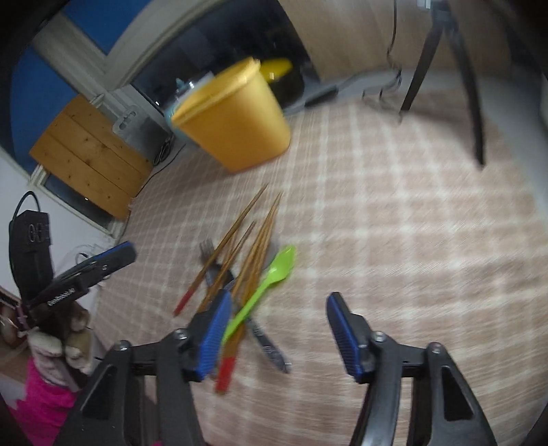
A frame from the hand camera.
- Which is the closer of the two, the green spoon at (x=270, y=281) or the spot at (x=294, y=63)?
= green spoon at (x=270, y=281)
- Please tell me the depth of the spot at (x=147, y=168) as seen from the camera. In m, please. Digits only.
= 0.629
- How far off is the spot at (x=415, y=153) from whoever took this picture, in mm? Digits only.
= 202
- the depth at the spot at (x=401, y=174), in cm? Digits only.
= 20.1
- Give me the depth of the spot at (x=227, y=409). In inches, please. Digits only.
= 6.8
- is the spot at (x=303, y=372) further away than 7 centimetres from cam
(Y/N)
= Y
